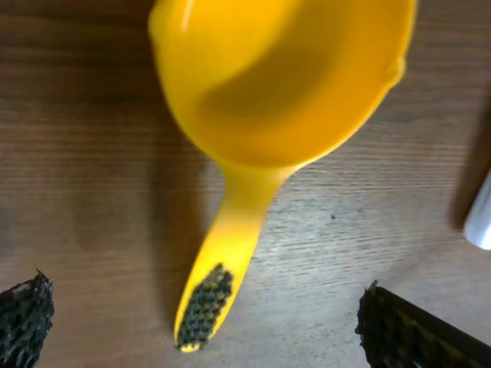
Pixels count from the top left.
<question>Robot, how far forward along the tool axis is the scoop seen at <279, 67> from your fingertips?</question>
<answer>~1.5 inches.</answer>
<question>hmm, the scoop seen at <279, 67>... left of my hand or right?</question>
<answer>Right.</answer>
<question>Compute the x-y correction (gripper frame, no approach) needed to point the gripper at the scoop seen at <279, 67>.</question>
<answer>0.9 inches right; 2.3 inches up.</answer>
